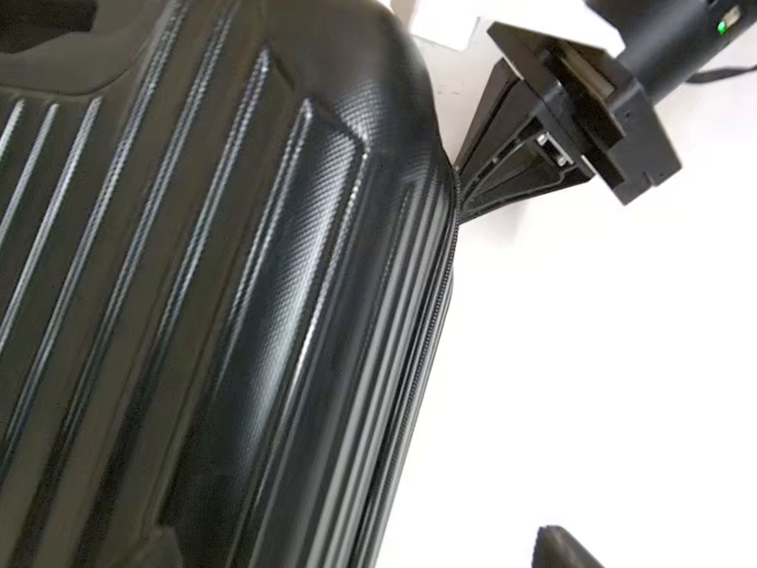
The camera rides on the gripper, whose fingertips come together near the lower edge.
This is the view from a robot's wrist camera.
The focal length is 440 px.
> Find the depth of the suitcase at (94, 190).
The depth is 14.8 cm.
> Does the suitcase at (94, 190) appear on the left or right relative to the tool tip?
Left.
